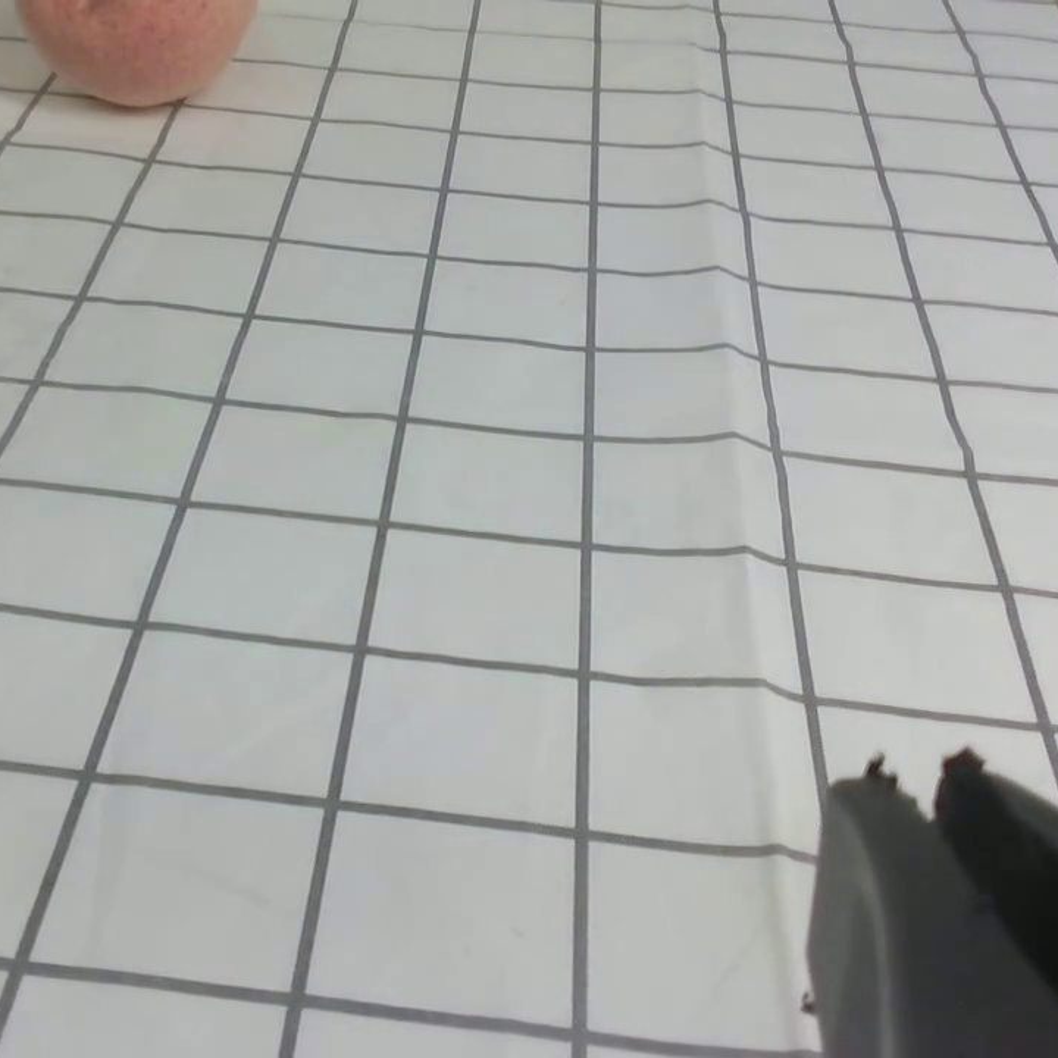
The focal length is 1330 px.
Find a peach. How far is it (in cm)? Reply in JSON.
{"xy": [141, 49], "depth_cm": 41.7}
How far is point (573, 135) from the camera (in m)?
0.442
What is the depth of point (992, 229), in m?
0.408
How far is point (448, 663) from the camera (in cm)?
27.6
